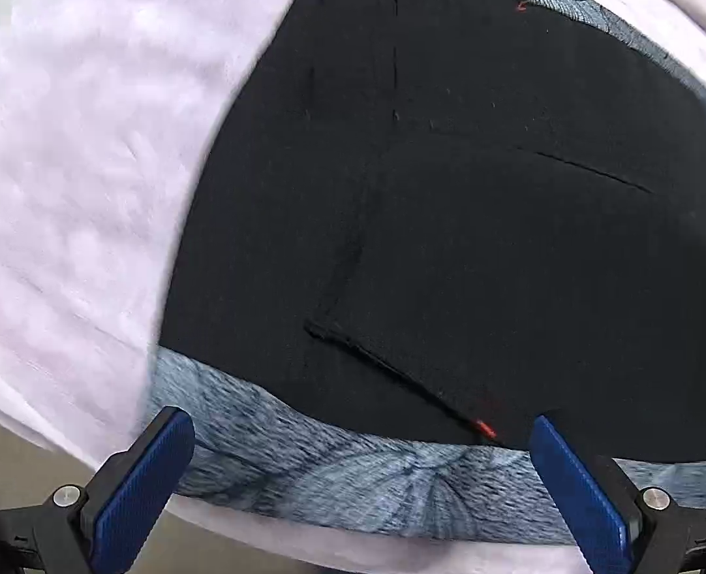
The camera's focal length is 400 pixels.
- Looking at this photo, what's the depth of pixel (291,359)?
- 15.1cm.
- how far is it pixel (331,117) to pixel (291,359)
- 10.8cm.
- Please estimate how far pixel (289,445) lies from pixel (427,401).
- 5.6cm.
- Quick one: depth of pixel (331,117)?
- 17.2cm.
